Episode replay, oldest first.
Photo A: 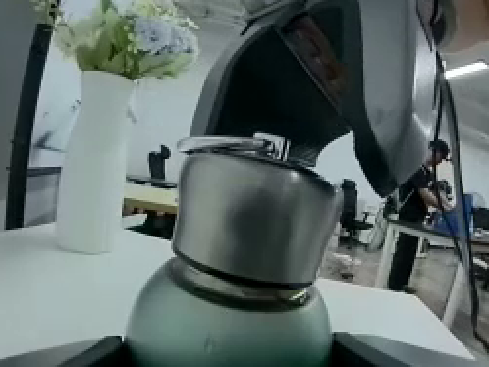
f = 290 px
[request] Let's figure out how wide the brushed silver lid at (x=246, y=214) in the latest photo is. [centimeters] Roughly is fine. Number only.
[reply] 5
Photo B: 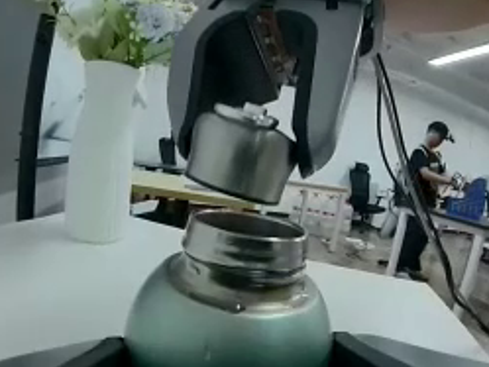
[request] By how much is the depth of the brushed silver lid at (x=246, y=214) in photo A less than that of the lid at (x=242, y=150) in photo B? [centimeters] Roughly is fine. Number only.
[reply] 3
